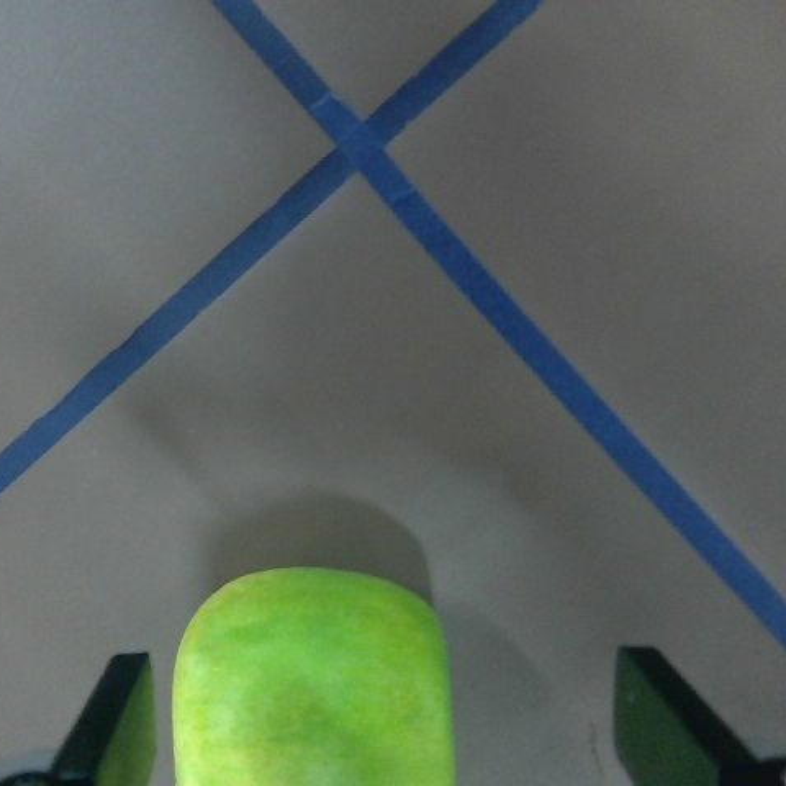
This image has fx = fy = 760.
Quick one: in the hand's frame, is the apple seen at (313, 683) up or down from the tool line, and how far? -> 2.0 cm down
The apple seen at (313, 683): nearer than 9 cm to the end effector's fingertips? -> Yes
